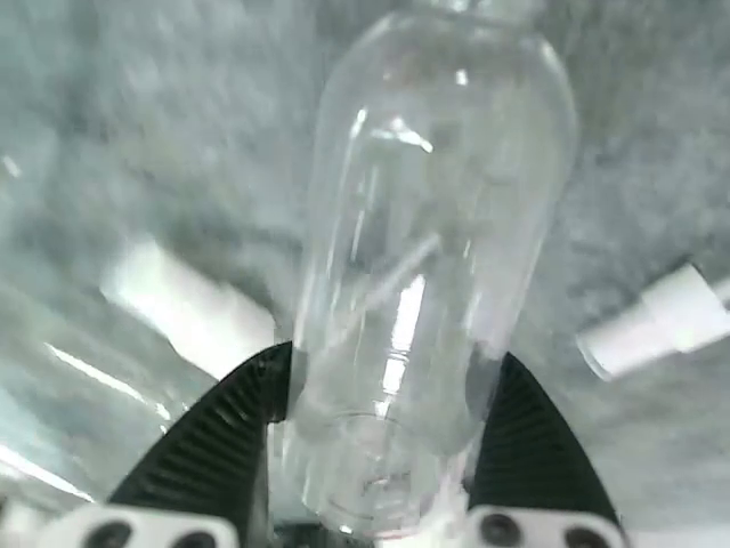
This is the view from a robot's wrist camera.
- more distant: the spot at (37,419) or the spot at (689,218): spot at (37,419)
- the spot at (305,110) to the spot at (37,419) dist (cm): 15.1
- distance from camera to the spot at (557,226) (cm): 14.8
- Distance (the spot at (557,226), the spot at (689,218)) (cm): 4.0
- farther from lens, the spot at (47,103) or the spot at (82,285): spot at (82,285)
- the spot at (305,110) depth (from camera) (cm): 12.6
